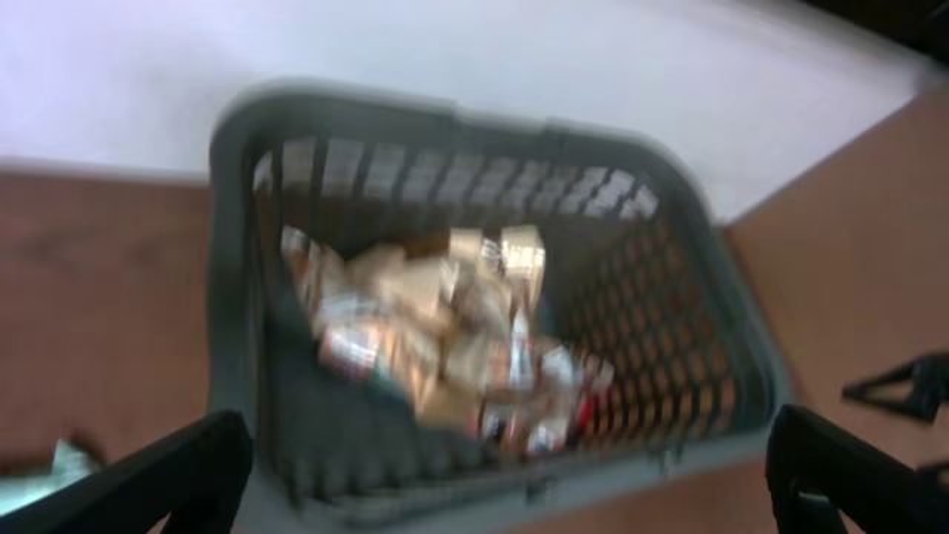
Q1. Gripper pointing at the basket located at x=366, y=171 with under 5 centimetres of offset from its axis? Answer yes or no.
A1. no

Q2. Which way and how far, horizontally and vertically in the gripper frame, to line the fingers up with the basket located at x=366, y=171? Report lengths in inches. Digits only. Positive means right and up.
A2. [-3.7, -1.3]

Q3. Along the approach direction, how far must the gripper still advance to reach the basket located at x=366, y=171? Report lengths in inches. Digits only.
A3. 12.9

